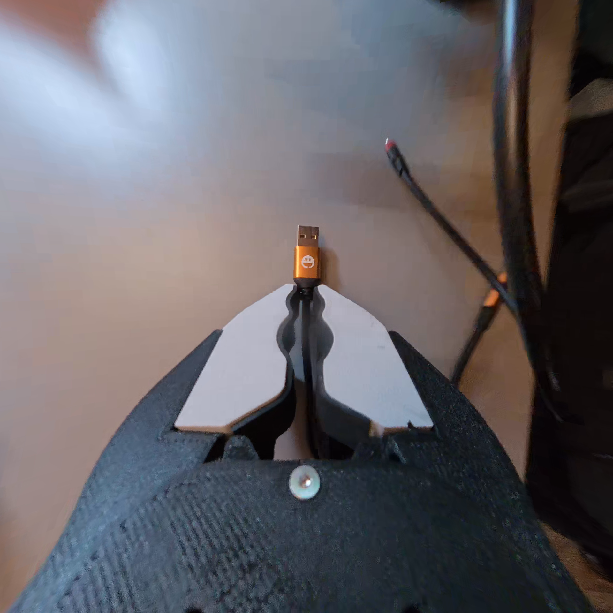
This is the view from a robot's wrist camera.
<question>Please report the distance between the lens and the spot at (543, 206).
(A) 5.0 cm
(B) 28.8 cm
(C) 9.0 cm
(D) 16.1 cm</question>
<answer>(D) 16.1 cm</answer>
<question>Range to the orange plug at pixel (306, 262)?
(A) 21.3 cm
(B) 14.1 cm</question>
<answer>(B) 14.1 cm</answer>
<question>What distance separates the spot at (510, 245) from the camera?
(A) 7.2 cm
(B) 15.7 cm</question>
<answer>(A) 7.2 cm</answer>
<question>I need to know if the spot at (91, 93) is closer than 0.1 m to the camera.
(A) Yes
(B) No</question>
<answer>(B) No</answer>
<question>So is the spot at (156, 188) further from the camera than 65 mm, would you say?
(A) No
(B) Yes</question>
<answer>(B) Yes</answer>
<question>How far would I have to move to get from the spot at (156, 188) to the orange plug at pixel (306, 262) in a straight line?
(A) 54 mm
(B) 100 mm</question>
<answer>(B) 100 mm</answer>
